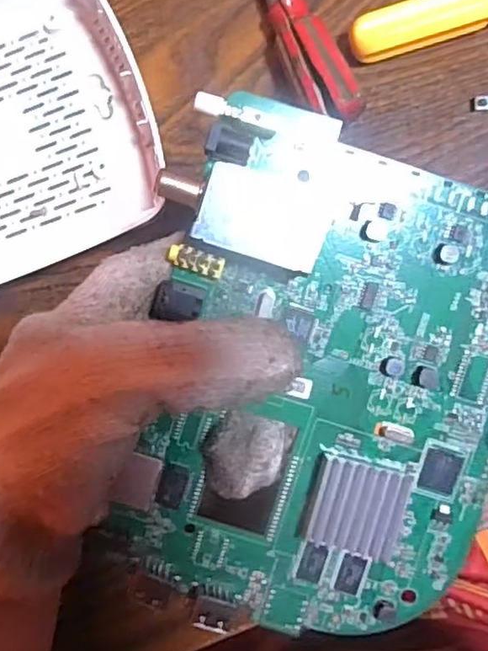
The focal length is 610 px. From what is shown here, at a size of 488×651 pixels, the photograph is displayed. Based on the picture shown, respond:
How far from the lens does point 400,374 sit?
0.669 ft

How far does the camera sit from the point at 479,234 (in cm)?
20.0

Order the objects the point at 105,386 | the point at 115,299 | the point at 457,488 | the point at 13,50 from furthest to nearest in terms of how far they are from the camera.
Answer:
the point at 13,50
the point at 457,488
the point at 115,299
the point at 105,386

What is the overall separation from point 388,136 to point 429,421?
136mm

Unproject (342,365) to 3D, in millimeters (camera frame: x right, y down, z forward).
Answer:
(31, 12, 202)

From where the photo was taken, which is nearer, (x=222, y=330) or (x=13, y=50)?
(x=222, y=330)

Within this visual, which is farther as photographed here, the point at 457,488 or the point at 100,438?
the point at 457,488

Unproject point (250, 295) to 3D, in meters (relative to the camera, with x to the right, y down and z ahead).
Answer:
(0.001, -0.010, 0.196)

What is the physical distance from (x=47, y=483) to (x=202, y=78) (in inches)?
7.91

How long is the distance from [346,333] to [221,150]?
0.070m

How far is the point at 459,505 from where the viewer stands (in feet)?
0.695

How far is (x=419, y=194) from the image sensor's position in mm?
197

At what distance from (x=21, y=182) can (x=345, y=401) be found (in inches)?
7.17

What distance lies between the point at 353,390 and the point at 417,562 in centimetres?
6.1

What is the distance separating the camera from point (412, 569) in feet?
0.699

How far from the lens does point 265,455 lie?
195 mm

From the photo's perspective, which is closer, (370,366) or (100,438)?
(100,438)

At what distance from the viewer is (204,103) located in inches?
7.04

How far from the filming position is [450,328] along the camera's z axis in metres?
0.203

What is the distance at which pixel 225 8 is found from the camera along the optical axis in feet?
0.930

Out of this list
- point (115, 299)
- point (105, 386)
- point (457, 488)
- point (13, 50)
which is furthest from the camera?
point (13, 50)

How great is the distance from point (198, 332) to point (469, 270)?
0.298 ft

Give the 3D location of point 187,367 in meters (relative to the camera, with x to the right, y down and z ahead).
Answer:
(-0.016, 0.011, 0.170)
